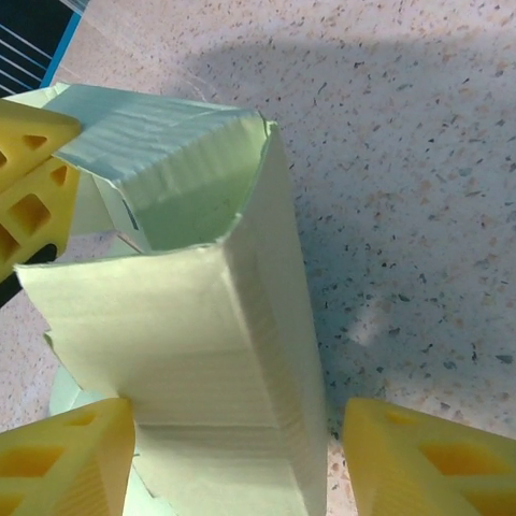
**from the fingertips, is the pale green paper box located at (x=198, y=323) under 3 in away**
yes

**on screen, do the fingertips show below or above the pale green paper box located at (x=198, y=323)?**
below

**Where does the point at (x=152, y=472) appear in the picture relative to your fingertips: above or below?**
below

